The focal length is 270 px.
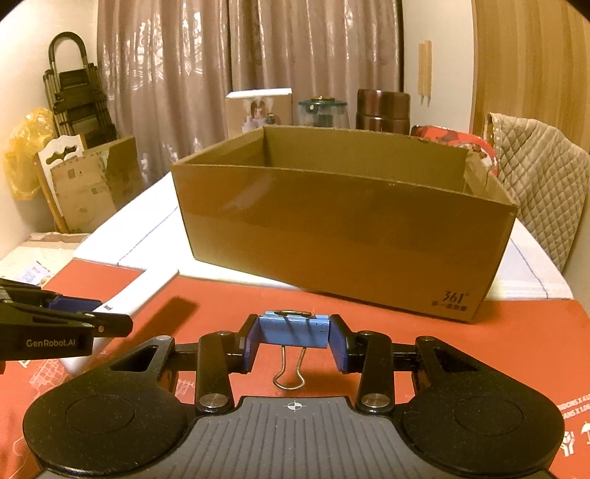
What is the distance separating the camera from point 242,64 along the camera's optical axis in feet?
3.740

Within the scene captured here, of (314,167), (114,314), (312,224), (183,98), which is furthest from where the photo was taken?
(183,98)

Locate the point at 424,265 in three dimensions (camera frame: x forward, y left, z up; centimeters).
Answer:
(22.0, -11.4, -0.9)

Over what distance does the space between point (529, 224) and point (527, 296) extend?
48.1cm

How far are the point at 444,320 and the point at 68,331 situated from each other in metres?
0.308

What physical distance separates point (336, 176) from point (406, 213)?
0.063m

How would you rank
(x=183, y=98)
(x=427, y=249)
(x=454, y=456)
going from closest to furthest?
(x=454, y=456)
(x=427, y=249)
(x=183, y=98)

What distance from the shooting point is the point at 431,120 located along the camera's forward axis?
81.1 cm

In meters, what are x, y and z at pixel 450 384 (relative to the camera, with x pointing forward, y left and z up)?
(0.057, -0.041, -0.034)

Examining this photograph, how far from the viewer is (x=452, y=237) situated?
19.5 centimetres

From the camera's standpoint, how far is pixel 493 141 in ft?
1.578

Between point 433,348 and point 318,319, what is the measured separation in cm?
5.7

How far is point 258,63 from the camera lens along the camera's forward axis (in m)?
1.184

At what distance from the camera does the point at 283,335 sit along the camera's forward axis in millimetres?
125

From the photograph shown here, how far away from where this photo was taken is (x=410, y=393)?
17.8cm

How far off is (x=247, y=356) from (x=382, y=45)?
1550 mm

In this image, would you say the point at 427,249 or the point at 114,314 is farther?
the point at 427,249

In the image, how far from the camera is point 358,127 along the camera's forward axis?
1.676 feet

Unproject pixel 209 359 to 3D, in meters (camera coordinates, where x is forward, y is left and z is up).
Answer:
(0.076, 0.025, -0.032)

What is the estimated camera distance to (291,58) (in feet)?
3.912

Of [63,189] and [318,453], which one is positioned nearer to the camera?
[318,453]

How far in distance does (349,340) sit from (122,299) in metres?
0.204

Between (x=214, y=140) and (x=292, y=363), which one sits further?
(x=214, y=140)
